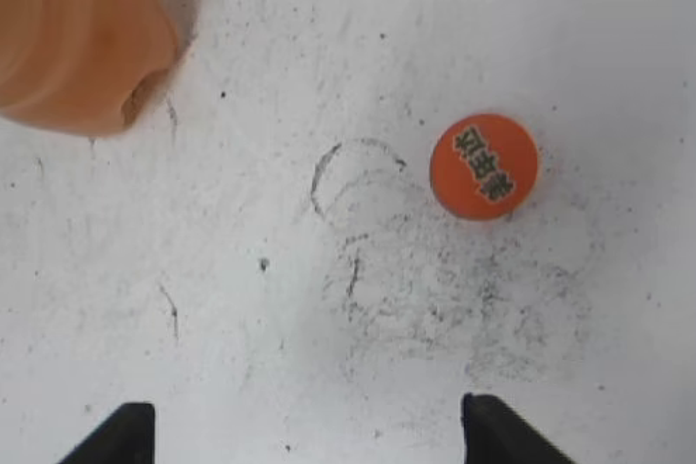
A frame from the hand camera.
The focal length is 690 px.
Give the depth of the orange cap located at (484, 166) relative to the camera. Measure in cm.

About 19 centimetres.

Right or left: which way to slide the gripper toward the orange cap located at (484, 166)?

I'd say right.

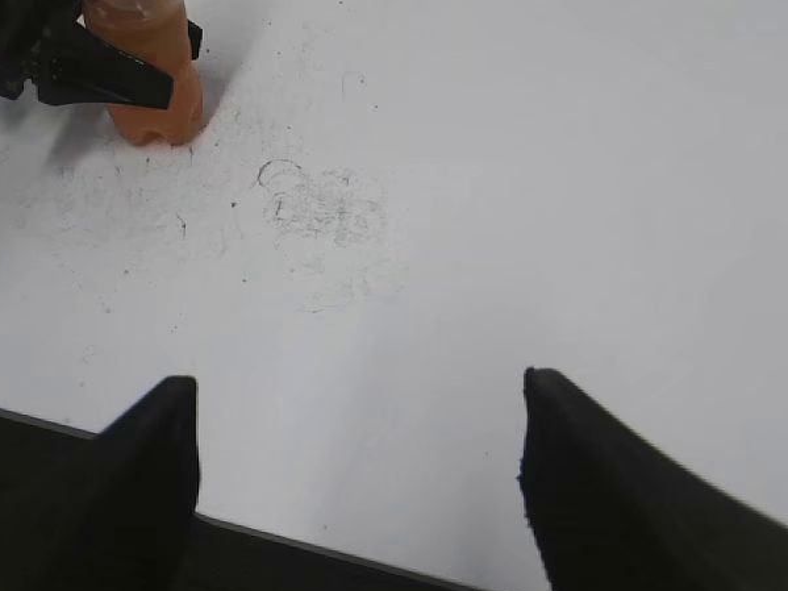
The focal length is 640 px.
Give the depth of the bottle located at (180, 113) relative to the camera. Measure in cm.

About 41 centimetres.

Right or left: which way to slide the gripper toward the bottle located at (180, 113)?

I'd say left.

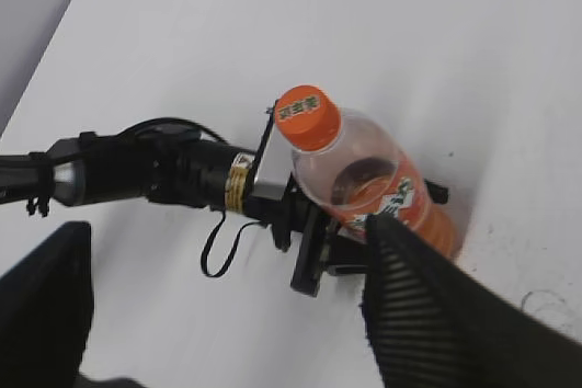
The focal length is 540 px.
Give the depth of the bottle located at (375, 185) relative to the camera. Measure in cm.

About 29 centimetres.

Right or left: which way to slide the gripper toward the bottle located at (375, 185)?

I'd say right.

